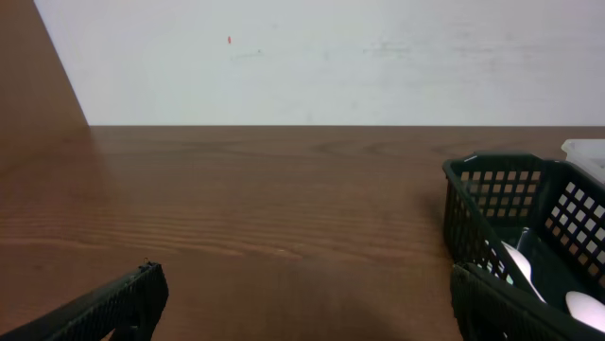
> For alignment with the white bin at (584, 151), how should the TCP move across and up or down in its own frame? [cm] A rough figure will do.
Move the gripper 31 centimeters right and 5 centimeters down.
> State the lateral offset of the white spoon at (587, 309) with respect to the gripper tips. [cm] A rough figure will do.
Probably 23 centimeters right.
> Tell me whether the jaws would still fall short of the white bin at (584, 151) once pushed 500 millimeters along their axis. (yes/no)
no
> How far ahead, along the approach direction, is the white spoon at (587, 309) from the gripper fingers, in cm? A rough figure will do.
10 centimeters from the fingertips.
